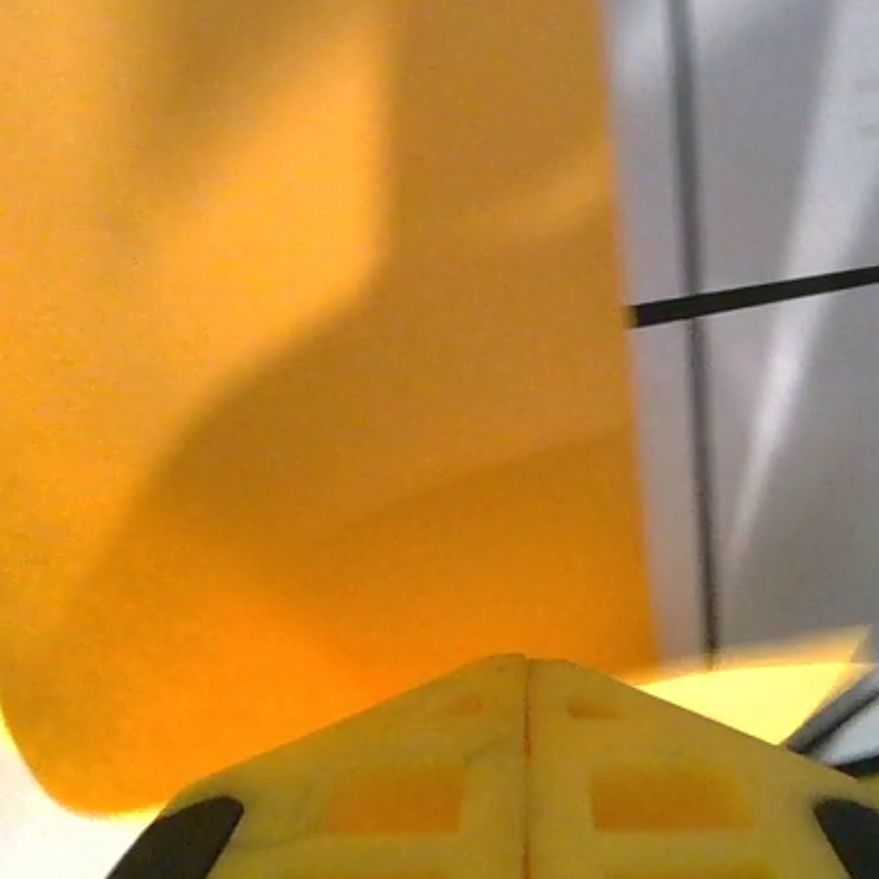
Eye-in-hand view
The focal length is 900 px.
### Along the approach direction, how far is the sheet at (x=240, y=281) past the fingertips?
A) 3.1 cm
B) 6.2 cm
A) 3.1 cm

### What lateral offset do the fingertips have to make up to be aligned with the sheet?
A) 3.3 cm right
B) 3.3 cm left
B) 3.3 cm left

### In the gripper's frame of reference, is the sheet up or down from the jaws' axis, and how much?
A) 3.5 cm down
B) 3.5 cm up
B) 3.5 cm up

